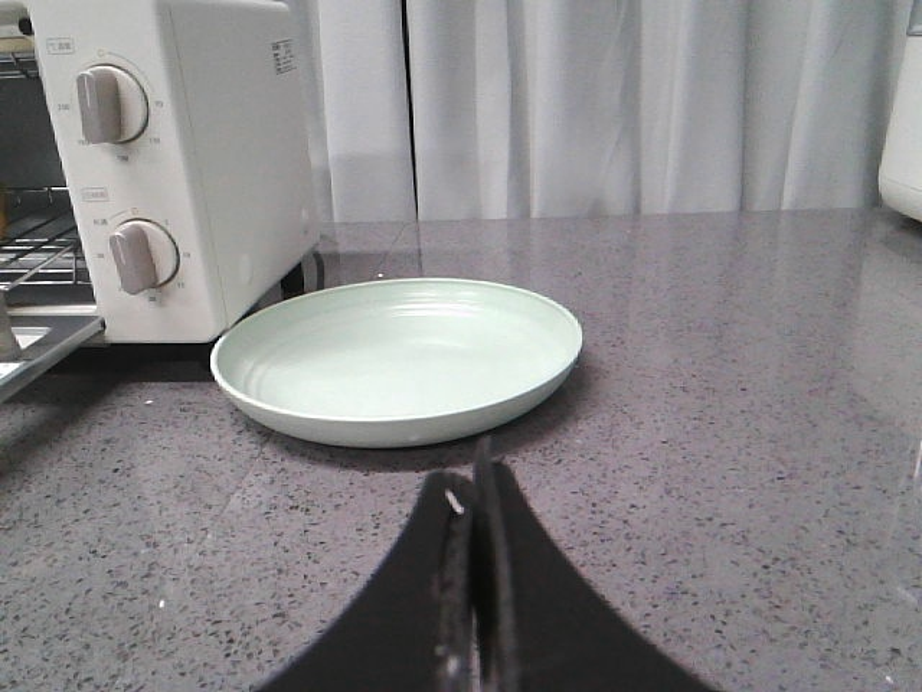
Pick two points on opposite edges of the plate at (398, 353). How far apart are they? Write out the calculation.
Real size ≈ 18.1 cm
Edge pixels: (209, 363), (575, 363)
Size in pixels = 575 - 209 = 366 px
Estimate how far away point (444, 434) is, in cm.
30.5
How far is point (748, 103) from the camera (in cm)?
70.7
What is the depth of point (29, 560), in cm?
26.6
